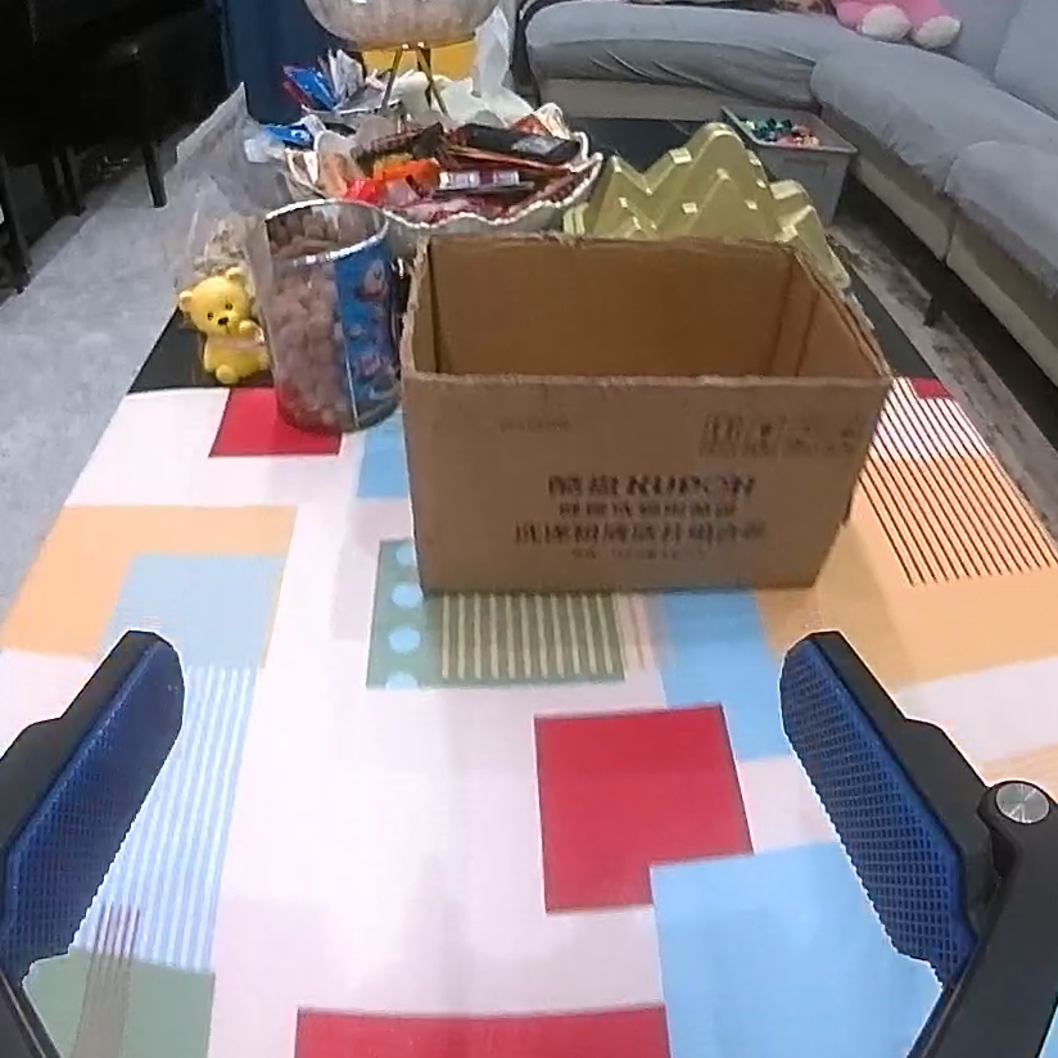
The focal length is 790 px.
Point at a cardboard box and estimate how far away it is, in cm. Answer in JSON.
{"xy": [622, 414], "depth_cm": 35.3}
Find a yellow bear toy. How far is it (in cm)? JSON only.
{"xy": [216, 304], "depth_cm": 57.7}
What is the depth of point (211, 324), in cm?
58.0
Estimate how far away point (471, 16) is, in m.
0.646
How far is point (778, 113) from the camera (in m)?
1.866
